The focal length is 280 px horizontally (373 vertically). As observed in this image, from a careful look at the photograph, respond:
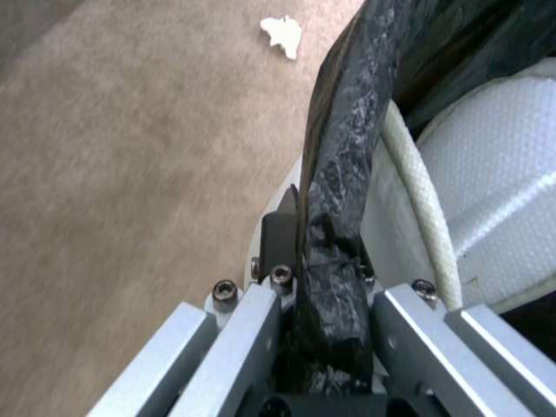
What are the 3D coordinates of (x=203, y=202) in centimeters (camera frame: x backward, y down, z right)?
(-46.6, -0.6, -12.0)

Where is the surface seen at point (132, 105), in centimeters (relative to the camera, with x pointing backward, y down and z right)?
(-48.3, -13.0, -24.7)

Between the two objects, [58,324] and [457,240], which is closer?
[457,240]

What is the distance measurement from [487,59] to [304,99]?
0.467 meters

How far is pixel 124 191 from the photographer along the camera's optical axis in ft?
1.421

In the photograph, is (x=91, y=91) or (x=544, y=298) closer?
(x=544, y=298)

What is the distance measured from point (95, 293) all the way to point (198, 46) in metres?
0.388

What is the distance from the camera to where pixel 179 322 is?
3.09 inches

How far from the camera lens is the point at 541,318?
0.494 feet

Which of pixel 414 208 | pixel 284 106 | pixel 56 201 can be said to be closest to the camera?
pixel 414 208

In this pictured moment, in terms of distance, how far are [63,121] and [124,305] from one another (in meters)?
0.243

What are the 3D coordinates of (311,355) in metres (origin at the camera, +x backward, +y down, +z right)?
(-0.081, 0.032, 0.010)

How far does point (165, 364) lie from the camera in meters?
0.067

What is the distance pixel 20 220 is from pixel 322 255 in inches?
18.32

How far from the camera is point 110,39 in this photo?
0.512 meters

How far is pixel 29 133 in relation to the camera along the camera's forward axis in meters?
0.419

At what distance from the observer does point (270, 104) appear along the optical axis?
57.4 cm

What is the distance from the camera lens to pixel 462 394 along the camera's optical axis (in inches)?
2.38

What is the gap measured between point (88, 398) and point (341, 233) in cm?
39.4

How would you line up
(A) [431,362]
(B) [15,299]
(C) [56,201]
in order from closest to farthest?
(A) [431,362] → (B) [15,299] → (C) [56,201]

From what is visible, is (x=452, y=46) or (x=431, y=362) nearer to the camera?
(x=431, y=362)

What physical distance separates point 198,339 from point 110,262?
0.385 meters

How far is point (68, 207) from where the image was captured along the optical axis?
1.320 ft
